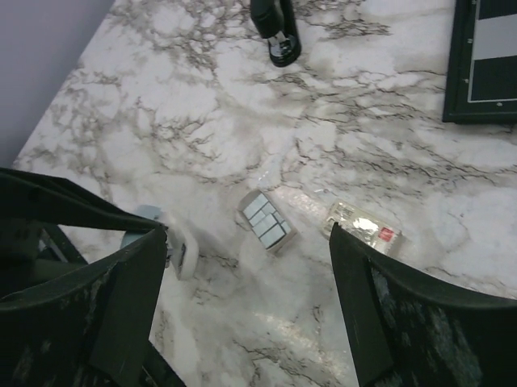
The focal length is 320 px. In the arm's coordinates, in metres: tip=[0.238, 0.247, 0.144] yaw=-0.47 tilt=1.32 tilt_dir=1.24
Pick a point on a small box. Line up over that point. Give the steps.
Small box: pixel (363, 228)
Going straight down, the gripper lands at: (328, 276)
Gap right in the image ≈ 0.034 m
Gap up in the image ≈ 0.030 m
Image right, in the arm's axes = (cos(yaw), sin(yaw)) = (cos(-0.47), sin(-0.47)) = (0.892, -0.453)
Image up, in the arm's axes = (-sin(yaw), cos(yaw)) = (0.453, 0.892)
Move = gap right × image right + gap up × image up = 0.034 × (0.892, -0.453) + 0.030 × (0.453, 0.892) = (0.044, 0.011) m
Target = tip + move = (0.238, 0.247) + (0.044, 0.011) = (0.282, 0.258) m
Distance to move = √(0.044² + 0.011²) = 0.045 m
Already lined up (within 0.02 m)? 0.045 ≥ 0.02, so no
